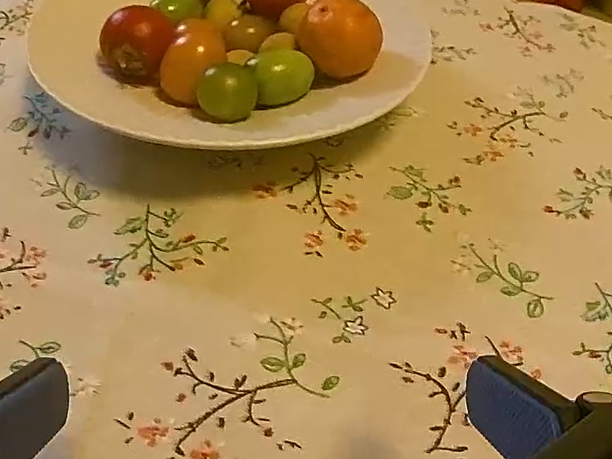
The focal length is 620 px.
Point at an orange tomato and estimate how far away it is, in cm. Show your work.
Pixel: (191, 64)
Endpoints: (167, 95), (214, 29)
Size in the image = √((214 − 167)² + (95 − 29)²) = 81 px
True size ≈ 4.0 cm
Depth = focal length × true size / size in the image = 620 × 4.0 / 81 = 30.6 cm
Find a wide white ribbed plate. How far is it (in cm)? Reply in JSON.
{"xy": [74, 70], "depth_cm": 29.0}
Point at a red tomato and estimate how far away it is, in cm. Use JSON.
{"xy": [136, 39], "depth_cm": 28.7}
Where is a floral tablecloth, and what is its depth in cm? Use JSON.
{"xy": [355, 253], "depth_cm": 25.7}
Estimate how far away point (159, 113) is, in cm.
28.3
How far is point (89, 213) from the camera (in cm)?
27.3
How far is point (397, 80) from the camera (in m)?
0.29
